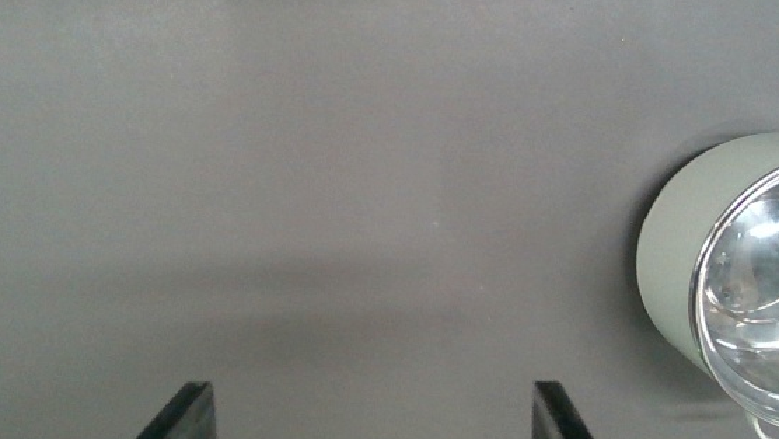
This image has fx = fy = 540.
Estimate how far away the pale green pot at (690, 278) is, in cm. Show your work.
Actual span ≈ 24.3 cm
Edge pixels: (739, 138), (739, 404)
Apparent span = 404 - 138 = 266 px
Distance = focal length * actual span / apparent span = 540 * 24.3 / 266 = 49.3 cm
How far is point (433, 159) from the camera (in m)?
0.56
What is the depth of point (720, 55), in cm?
53.4
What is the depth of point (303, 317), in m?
0.60
